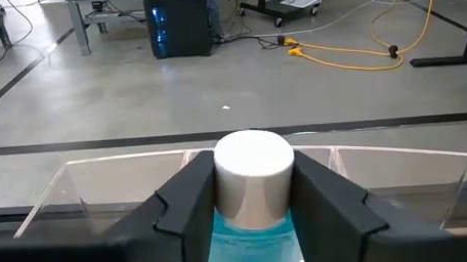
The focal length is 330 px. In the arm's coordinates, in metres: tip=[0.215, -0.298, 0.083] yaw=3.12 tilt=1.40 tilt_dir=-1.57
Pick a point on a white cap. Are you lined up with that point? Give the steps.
White cap: pixel (253, 168)
Spot straight below the gripper: (254, 166)
Offset right in the image ≈ -0.002 m
Offset up in the image ≈ -0.016 m
Image right, in the arm's axes = (cos(yaw), sin(yaw)) = (cos(3.12), sin(3.12)) = (-1.000, 0.022)
Image up, in the arm's axes = (-sin(yaw), cos(yaw)) = (-0.022, -1.000)
Move = offset right × image right + offset up × image up = -0.002 × (-1.000, 0.022) + (-0.016) × (-0.022, -1.000) = (0.002, 0.016) m
New position = tip + move = (0.215, -0.298) + (0.002, 0.016) = (0.217, -0.282) m
Length of the move = √(0.002² + 0.016²) = 0.016 m
Lined up (within 0.02 m)? 0.016 < 0.02, so yes
